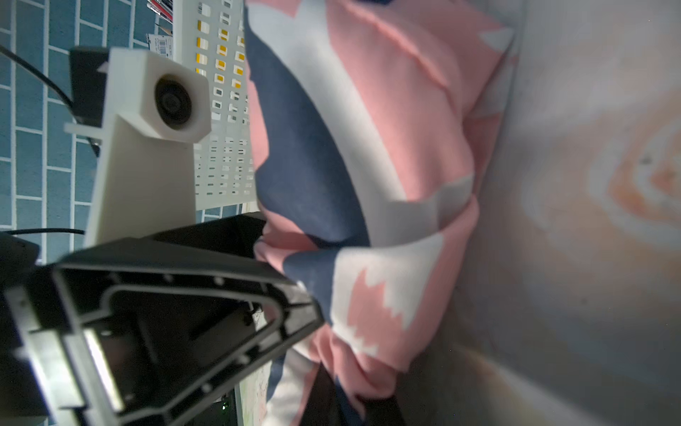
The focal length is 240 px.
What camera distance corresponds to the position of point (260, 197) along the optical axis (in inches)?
3.02

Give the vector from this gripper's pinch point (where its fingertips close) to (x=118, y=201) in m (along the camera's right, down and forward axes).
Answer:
(-0.098, -0.057, 0.009)

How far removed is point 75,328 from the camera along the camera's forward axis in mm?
78

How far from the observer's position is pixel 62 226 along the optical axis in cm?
49.9

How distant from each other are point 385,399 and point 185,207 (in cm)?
12.9

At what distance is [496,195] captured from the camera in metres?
0.062

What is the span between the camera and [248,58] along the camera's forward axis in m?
0.060

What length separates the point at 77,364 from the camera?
8.0 centimetres

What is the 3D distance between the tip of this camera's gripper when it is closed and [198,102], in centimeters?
12.6

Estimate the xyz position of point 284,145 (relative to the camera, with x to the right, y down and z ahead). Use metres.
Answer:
(-0.014, -0.017, 0.060)

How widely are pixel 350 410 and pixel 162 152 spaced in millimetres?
130

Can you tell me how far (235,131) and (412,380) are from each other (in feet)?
0.828

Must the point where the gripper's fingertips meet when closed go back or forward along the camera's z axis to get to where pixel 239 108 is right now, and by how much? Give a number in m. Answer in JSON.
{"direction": "forward", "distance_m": 0.146}

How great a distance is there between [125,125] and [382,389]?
0.136m

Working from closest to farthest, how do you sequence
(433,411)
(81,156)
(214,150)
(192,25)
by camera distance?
(433,411), (192,25), (214,150), (81,156)

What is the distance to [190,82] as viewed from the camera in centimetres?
11.2

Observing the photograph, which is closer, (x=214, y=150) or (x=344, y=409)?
(x=344, y=409)

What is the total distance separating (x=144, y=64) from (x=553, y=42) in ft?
0.436

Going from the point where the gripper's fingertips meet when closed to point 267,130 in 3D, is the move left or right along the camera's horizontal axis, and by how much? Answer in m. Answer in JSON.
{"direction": "left", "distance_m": 0.020}

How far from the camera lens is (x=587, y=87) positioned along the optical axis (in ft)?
0.156

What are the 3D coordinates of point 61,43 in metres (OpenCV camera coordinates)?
(-0.534, -0.309, 0.455)

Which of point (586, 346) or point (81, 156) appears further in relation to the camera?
point (81, 156)

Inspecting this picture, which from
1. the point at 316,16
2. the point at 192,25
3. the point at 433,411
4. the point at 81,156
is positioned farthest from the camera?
the point at 81,156

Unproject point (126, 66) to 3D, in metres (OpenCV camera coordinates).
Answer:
(-0.086, -0.056, 0.095)

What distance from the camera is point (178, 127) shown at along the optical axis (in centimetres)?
11.0

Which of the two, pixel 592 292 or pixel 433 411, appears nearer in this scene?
pixel 592 292
